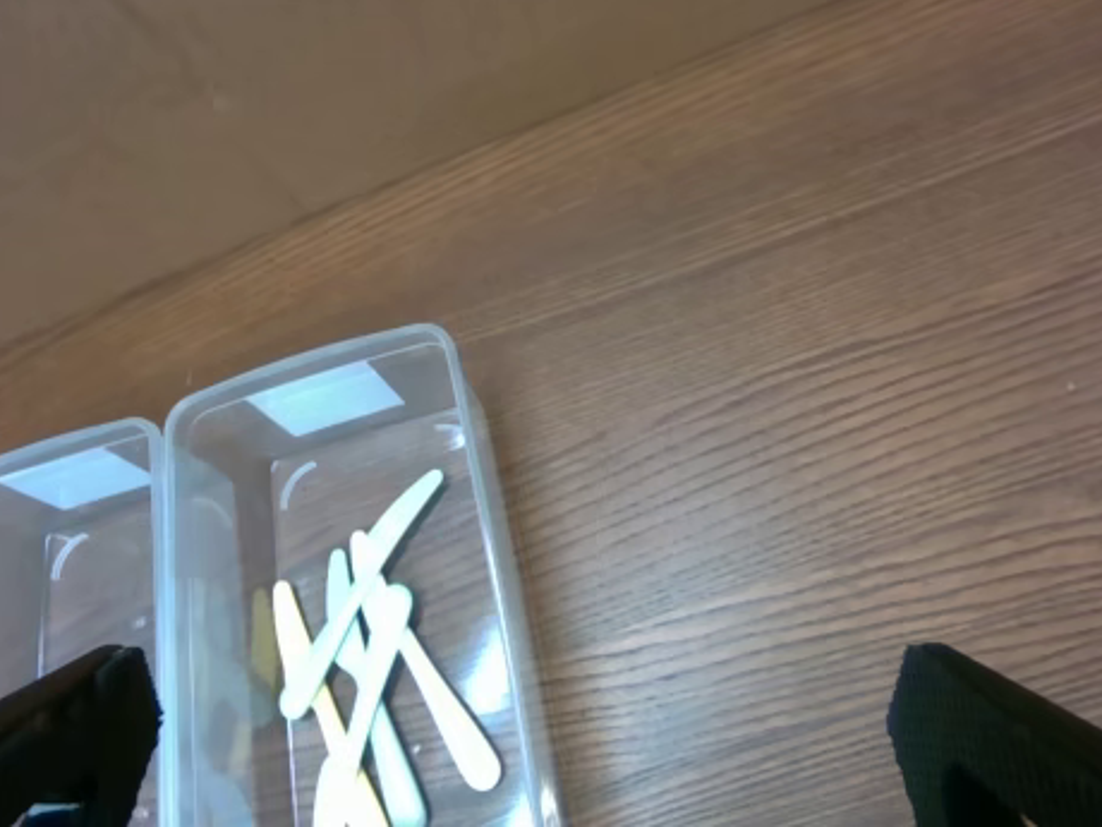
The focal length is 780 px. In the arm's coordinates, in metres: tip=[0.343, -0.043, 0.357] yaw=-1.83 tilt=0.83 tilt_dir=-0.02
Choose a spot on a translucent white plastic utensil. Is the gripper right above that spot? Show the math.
Translucent white plastic utensil: at (475, 756)
Spot straight below the gripper: (681, 690)
Offset right in the image ≈ -0.115 m
Offset up in the image ≈ -0.036 m
Image right, in the arm's axes = (cos(yaw), sin(yaw)) = (cos(-1.83), sin(-1.83)) = (-0.256, -0.967)
Image up, in the arm's axes = (-sin(yaw), cos(yaw)) = (0.967, -0.256)
Move = offset right × image right + offset up × image up = -0.115 × (-0.256, -0.967) + (-0.036) × (0.967, -0.256) = (-0.005, 0.120) m
Goal = tip + move = (0.343, -0.043) + (-0.005, 0.120) = (0.338, 0.077) m
Length of the move = √((-0.005)² + 0.120²) = 0.120 m
Lined up (within 0.02 m)? 0.120 ≥ 0.02, so no
